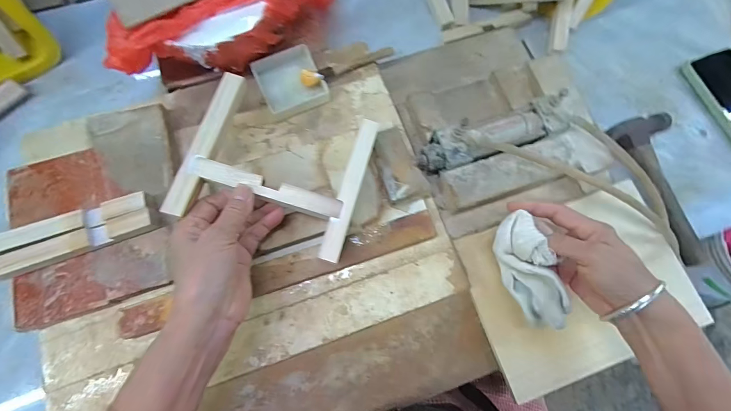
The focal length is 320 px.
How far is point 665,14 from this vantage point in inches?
19.32

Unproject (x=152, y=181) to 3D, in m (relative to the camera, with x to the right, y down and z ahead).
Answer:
(-0.223, -0.025, 0.338)

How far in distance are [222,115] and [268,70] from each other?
11.0cm

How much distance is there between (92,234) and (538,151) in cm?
46.4

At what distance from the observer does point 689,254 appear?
38.5 cm

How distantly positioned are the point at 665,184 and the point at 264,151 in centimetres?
48.7

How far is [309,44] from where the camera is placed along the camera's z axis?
41.5cm

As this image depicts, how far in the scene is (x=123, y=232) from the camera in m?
0.310

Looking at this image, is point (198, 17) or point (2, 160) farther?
point (2, 160)

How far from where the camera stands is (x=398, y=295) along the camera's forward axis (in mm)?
335

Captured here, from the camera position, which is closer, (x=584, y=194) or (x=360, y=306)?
(x=360, y=306)

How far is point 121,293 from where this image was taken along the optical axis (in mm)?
312

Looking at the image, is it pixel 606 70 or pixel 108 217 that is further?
pixel 606 70

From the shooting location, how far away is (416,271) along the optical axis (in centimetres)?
34.2

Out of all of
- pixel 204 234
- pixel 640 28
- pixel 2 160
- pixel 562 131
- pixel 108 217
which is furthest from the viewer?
pixel 640 28

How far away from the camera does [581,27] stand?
472 millimetres

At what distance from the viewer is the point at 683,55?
46.4cm

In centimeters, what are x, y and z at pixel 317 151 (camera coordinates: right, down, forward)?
(-5.5, -6.2, 37.0)

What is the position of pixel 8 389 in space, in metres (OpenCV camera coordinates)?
(-0.385, 0.198, 0.349)

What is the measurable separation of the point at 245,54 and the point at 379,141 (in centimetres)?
17.5

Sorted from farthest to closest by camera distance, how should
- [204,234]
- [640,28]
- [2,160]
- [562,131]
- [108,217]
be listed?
1. [640,28]
2. [2,160]
3. [562,131]
4. [108,217]
5. [204,234]

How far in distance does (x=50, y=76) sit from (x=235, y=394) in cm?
47.6

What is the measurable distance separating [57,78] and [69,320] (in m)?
0.330
